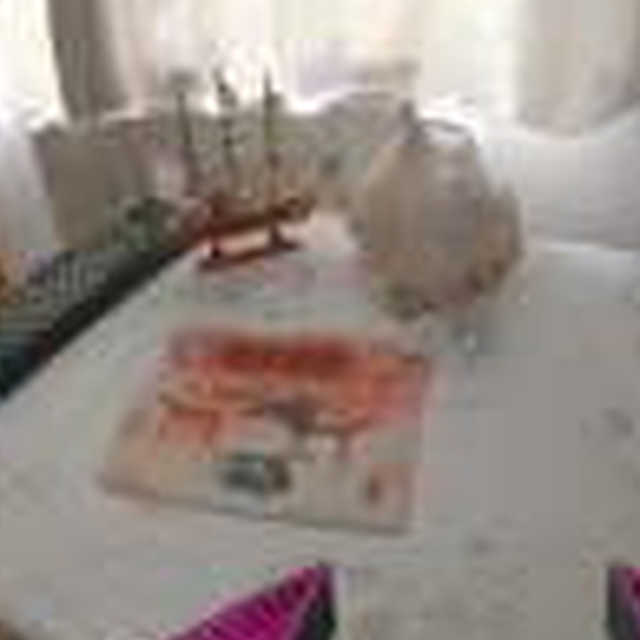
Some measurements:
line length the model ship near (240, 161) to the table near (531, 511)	46.2 cm
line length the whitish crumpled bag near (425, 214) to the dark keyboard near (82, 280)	39.5 cm
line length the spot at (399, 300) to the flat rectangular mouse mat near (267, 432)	19.9 cm
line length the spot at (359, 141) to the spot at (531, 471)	59.9 cm
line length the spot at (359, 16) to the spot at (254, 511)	72.2 cm
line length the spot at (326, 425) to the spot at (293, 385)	5.7 cm
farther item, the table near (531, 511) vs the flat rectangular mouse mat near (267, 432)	the flat rectangular mouse mat
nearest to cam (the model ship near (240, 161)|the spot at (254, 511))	the spot at (254, 511)
